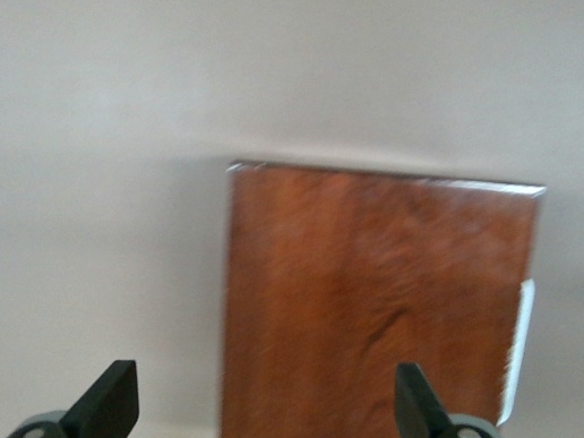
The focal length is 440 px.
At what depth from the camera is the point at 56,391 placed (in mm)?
649

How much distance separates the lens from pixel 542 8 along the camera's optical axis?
534 millimetres

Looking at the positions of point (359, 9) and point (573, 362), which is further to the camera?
point (573, 362)

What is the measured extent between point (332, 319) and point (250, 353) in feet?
0.263

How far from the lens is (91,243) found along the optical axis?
1.999ft

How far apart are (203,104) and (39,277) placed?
13.43 inches

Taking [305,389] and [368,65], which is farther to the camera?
[368,65]

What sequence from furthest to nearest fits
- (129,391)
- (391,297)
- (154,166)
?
1. (154,166)
2. (391,297)
3. (129,391)

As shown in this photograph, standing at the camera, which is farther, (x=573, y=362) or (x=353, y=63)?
(x=573, y=362)

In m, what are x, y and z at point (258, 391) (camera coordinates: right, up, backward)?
(-0.031, -0.158, -0.400)

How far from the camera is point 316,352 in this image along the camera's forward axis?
0.391 m

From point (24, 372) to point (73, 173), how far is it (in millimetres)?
312

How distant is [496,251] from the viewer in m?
0.369

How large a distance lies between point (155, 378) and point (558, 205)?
60.8 cm

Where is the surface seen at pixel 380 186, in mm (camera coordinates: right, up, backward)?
(74, 27, -364)

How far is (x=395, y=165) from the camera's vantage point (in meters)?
0.572

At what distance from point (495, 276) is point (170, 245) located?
413mm

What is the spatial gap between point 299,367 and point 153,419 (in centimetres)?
37.2

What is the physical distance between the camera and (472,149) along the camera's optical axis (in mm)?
565

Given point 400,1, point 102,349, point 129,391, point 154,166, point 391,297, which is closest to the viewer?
point 129,391

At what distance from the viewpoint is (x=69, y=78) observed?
0.573 metres

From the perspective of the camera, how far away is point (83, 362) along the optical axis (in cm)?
64.0

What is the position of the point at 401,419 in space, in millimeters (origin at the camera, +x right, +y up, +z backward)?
(35, -64, -139)
